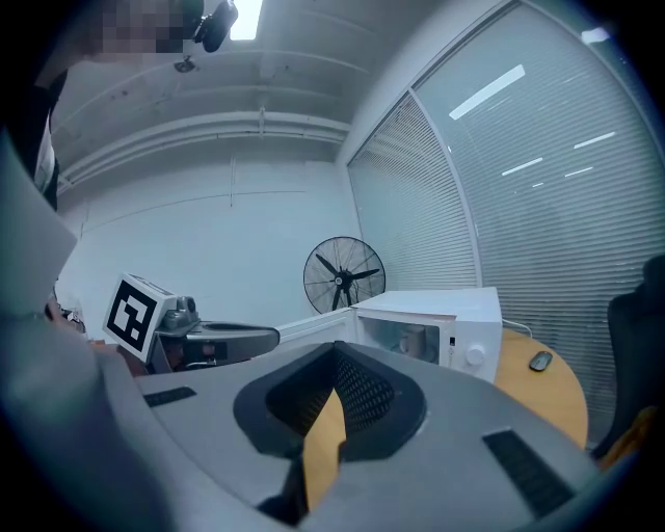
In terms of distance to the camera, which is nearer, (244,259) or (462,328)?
(462,328)

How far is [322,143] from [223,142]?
4.436ft

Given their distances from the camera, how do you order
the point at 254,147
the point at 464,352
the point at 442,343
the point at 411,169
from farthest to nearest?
the point at 254,147 > the point at 411,169 > the point at 442,343 > the point at 464,352

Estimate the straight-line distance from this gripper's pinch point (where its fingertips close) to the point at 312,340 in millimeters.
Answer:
400

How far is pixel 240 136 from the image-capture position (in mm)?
1261

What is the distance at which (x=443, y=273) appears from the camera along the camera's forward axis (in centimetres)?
90.4

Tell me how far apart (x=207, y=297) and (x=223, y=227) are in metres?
0.745

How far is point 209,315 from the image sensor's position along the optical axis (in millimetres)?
1290

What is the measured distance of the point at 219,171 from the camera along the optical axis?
144.3cm

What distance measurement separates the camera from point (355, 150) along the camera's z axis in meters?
1.498

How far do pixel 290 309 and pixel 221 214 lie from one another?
1.256 metres

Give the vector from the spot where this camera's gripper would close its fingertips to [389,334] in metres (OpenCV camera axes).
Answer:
(0.261, 0.265, 0.562)

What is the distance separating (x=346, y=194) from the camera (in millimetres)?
1825

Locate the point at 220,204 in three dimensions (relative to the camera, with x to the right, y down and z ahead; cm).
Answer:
(-123.2, -66.5, 143.3)

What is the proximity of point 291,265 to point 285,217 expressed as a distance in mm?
540

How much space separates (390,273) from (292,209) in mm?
1255

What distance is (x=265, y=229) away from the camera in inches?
62.30

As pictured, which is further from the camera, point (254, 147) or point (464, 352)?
point (254, 147)

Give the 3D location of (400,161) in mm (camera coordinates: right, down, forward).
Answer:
(525, -818, 1055)

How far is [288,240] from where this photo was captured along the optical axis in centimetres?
164.7

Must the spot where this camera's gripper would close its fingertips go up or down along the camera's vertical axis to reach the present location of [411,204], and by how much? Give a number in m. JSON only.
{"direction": "up", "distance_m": 0.505}

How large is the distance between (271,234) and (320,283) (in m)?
0.745

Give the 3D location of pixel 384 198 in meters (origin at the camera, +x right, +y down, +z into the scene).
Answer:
(0.453, -0.589, 1.300)

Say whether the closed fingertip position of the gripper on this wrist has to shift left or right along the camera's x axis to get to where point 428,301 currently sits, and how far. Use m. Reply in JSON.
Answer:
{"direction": "right", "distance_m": 0.294}

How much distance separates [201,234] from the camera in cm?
133.8

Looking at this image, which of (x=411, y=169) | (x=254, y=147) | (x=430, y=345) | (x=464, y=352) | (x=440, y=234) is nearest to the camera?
(x=464, y=352)
